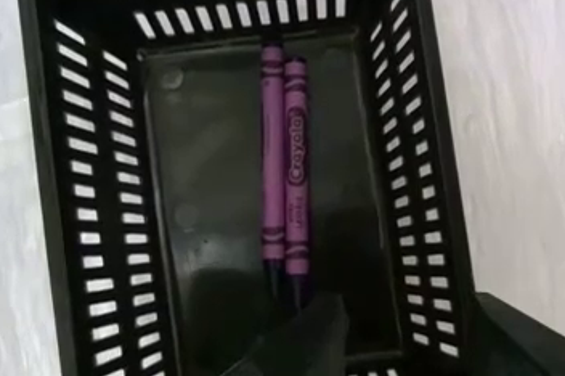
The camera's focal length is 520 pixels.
Someone sharing the camera's viewpoint is told to glance toward the black basket at pixel (151,8). With 12 o'clock straight ahead, should they glance nearer 3 o'clock or 9 o'clock? 9 o'clock
To drop the black basket at pixel (151,8) out of the shot soonest, which way should the camera pan, left or right? right
